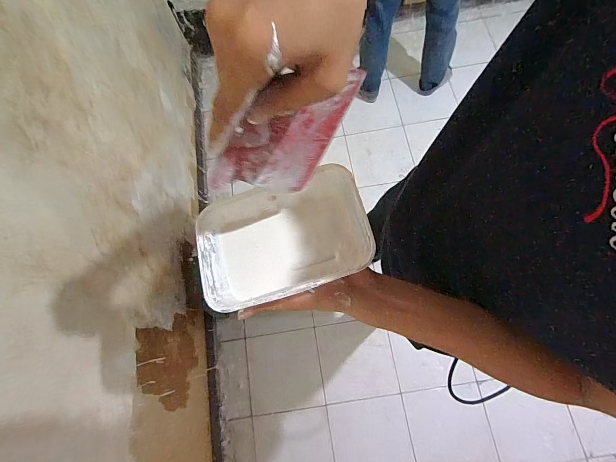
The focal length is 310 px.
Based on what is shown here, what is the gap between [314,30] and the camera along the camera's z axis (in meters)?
0.166

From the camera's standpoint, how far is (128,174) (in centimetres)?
92.4

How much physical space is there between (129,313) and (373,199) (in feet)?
3.537

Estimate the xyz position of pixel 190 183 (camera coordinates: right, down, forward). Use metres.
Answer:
(-0.547, -0.222, 1.464)

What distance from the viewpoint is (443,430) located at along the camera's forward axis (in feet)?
4.004

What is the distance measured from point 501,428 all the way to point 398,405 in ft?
1.463

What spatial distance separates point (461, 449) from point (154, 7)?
232.4cm

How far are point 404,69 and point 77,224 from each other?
1681 millimetres

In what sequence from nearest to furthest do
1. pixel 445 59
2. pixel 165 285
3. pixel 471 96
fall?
1. pixel 471 96
2. pixel 165 285
3. pixel 445 59

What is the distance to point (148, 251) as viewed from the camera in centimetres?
98.1

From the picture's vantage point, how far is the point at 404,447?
3.912ft

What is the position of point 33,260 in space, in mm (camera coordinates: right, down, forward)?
(-492, 53, 563)

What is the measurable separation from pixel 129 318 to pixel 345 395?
0.853 meters

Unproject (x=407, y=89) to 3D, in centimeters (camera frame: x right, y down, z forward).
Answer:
(52.6, -75.1, 166.3)

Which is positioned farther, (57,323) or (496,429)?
(496,429)

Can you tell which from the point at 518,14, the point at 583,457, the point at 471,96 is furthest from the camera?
the point at 518,14

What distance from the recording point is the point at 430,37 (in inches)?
59.32

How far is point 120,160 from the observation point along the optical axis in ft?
2.915

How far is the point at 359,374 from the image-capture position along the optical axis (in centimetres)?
127.5

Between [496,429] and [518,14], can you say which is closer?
[496,429]

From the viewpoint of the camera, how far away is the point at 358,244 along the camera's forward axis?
32.9cm

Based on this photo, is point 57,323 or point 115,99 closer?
point 57,323

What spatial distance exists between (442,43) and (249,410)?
1.865m
